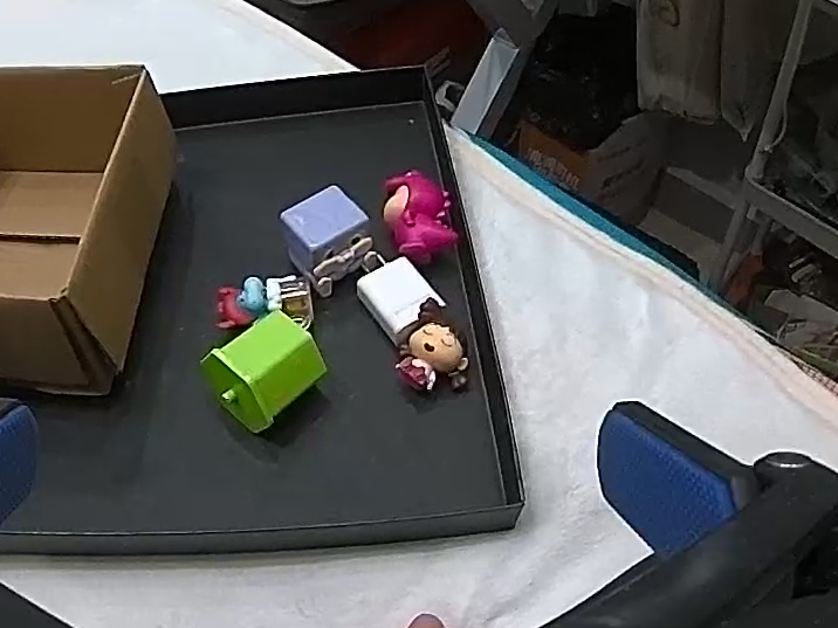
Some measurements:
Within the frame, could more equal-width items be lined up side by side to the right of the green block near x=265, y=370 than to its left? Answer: yes
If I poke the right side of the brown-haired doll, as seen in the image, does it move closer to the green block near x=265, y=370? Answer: yes
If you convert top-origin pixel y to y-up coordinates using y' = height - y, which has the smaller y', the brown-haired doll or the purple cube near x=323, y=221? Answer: the brown-haired doll
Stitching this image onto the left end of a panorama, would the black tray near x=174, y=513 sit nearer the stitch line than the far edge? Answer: no
